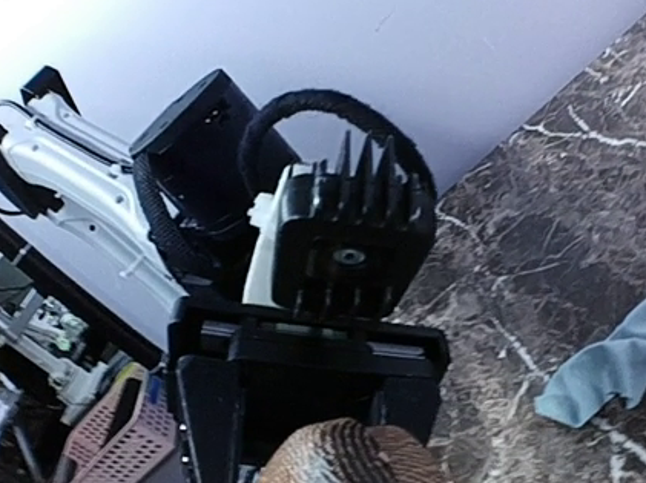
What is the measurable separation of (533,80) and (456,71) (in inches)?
4.42

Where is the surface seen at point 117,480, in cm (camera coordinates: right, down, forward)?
(-33.1, 37.9, 73.8)

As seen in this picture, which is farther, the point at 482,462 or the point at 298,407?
the point at 482,462

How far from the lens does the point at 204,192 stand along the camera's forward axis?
22.2cm

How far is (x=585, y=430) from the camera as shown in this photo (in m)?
0.298

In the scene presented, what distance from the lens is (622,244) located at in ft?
1.244

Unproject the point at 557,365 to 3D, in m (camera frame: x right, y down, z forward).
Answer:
(0.172, 0.090, 0.352)

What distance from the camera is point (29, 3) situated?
57.9 centimetres

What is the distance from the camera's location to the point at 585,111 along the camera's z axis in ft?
1.790

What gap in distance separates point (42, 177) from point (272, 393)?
0.948ft

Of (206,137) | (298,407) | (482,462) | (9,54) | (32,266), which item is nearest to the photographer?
(298,407)

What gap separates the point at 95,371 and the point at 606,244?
1317 mm

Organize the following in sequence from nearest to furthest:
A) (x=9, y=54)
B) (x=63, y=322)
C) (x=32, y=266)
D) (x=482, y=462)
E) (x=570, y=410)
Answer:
(x=570, y=410), (x=482, y=462), (x=9, y=54), (x=32, y=266), (x=63, y=322)

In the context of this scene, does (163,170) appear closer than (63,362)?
Yes

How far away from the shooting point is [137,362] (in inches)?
31.34

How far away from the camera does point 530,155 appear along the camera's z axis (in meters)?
0.577

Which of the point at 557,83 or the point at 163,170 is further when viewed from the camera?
the point at 557,83

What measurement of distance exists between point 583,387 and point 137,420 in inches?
24.17

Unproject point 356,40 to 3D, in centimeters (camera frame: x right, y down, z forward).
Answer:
(4.2, -25.6, 63.6)

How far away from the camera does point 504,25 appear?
0.633m

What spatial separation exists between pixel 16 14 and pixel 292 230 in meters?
0.682

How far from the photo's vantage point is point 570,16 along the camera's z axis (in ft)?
2.062

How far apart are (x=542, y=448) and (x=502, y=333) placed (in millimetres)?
125
